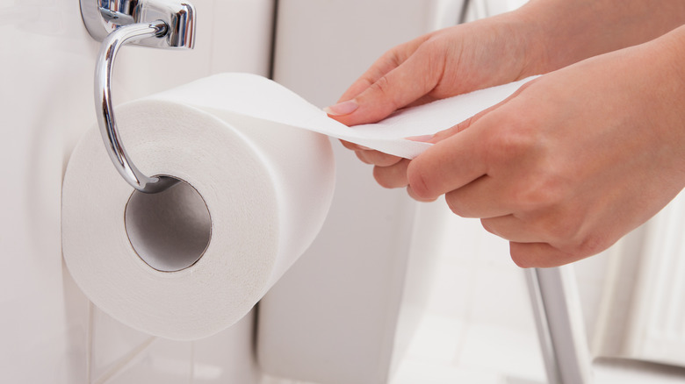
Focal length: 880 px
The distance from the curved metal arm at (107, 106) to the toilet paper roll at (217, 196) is 66 millimeters.
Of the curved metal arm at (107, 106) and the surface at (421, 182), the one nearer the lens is the curved metal arm at (107, 106).
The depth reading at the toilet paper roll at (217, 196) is 416 millimeters.
